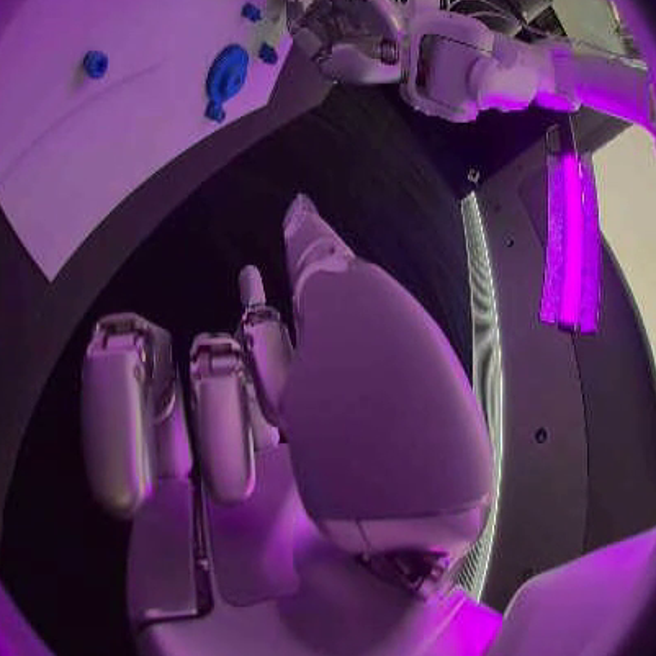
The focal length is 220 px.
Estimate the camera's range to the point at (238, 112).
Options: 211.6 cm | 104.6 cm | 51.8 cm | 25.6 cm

25.6 cm

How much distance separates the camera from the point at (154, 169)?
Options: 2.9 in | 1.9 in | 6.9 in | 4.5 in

6.9 in

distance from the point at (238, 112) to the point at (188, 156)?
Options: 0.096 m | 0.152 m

0.096 m

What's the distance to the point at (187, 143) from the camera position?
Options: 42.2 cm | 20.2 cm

20.2 cm

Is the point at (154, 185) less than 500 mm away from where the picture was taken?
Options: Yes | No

Yes

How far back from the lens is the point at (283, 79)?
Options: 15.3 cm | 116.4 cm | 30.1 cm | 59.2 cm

30.1 cm

